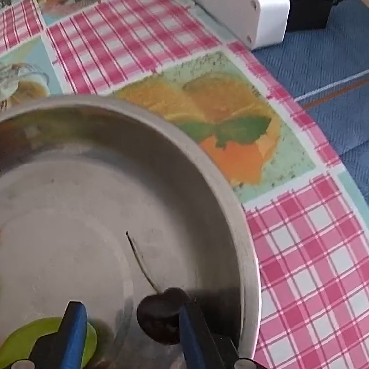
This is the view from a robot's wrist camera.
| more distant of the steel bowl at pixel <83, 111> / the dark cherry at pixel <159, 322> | The steel bowl. |
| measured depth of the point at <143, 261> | 15.7 cm. |
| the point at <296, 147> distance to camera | 17.9 cm. |
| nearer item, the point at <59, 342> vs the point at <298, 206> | The point at <59, 342>. |
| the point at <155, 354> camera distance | 13.5 cm. |
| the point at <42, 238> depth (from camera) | 16.7 cm. |
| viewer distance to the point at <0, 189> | 18.2 cm. |
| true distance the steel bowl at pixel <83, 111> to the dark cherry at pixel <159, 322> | 12.3 cm. |
